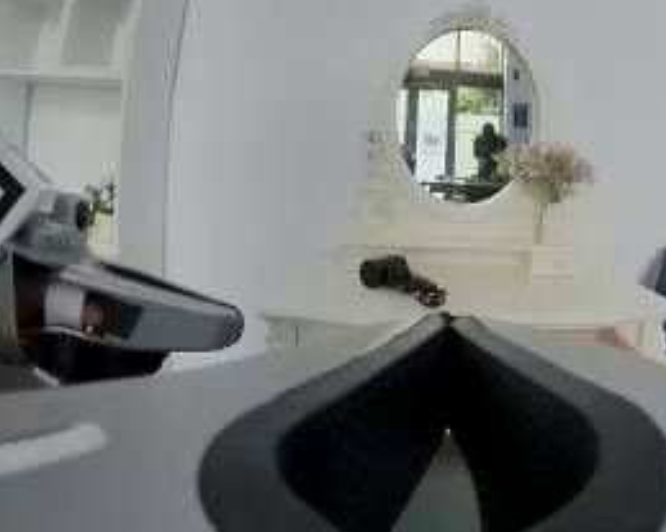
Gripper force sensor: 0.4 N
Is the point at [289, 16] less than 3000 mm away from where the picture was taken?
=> Yes.
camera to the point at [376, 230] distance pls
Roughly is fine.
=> 1191 mm.
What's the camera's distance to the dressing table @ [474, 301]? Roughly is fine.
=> 896 mm.
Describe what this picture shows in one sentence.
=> A view past dark gripper fingers shows a white dressing table with an oval mirror, a vase of pale flowers and a small black object, with another robot gripper at the left and white shelves behind it.
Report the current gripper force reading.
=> 0.4 N
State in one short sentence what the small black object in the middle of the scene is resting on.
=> The small black object is on the white dressing table.
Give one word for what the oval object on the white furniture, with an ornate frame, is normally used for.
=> Reflection
